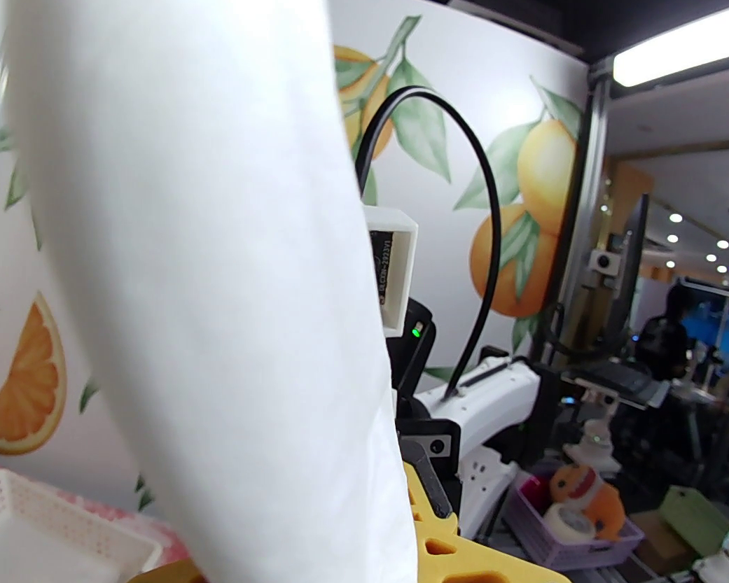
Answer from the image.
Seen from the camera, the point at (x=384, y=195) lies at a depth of 0.70 m.
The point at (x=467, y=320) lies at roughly 0.74 m from the camera.
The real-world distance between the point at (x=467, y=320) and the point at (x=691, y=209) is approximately 4.57 m.
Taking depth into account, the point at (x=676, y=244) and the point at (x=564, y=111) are 4.13 m apart.
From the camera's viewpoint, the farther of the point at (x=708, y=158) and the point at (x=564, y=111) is the point at (x=708, y=158).
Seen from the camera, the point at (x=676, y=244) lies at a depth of 3.83 m.
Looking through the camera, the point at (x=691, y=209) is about 3.87 m away.
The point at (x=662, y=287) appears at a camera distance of 3.64 m.
